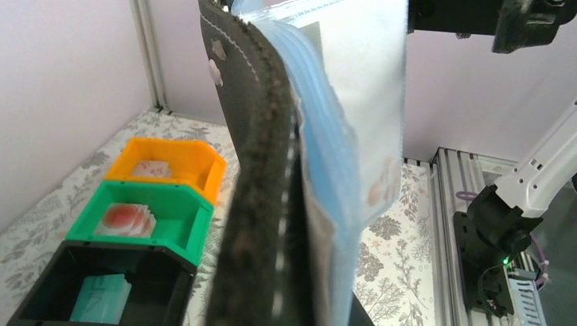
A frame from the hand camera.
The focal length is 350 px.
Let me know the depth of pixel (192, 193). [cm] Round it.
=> The distance between the lens and pixel (192, 193) is 58 cm.
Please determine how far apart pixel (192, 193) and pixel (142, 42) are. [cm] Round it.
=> The vector from pixel (192, 193) to pixel (142, 42) has a length of 45 cm.
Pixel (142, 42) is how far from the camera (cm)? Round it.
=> The z-distance from the camera to pixel (142, 42) is 82 cm.
